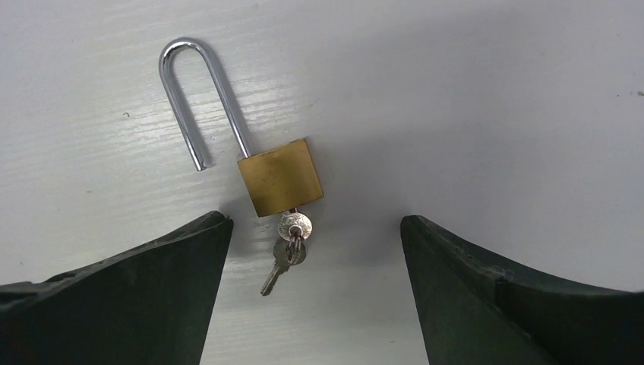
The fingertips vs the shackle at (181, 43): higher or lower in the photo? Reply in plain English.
The fingertips are lower in the photo.
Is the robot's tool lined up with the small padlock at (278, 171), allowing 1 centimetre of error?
no
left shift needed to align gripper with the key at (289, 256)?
yes
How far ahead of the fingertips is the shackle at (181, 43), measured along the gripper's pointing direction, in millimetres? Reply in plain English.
In the pointing direction, the distance still to close between the jaws and the shackle at (181, 43) is 49 millimetres.
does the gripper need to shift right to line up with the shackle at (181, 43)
no
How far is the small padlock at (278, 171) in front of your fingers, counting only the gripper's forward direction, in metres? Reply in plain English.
Moving straight along its axis, the tool tip reaches the level of the small padlock at (278, 171) after 0.011 metres.
